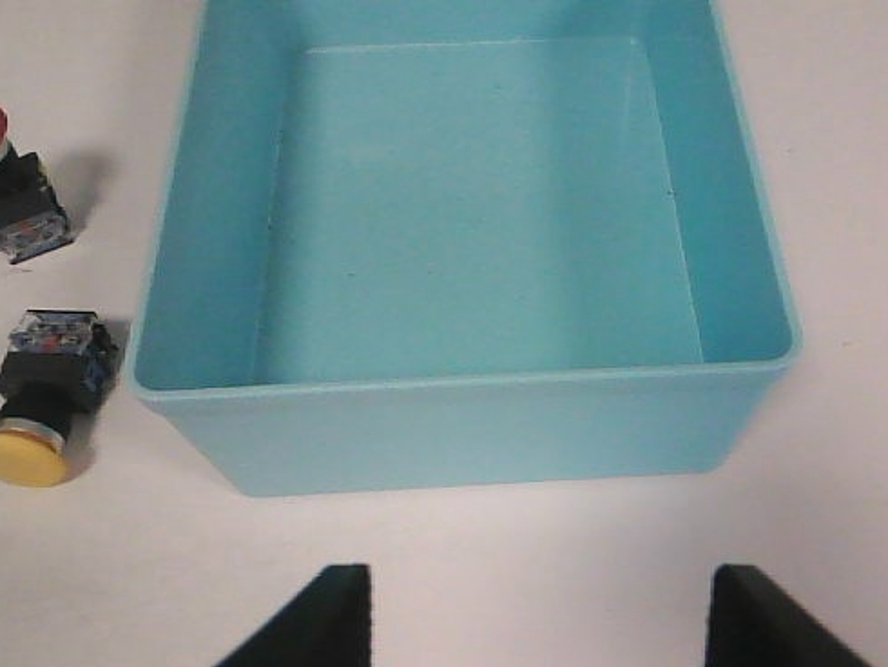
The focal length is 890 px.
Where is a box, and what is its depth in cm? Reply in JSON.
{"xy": [464, 245], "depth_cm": 46.4}
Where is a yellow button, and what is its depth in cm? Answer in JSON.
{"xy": [13, 457], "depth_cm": 38.3}
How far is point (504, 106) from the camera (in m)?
0.515
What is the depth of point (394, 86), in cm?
52.2
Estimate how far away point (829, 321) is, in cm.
44.8
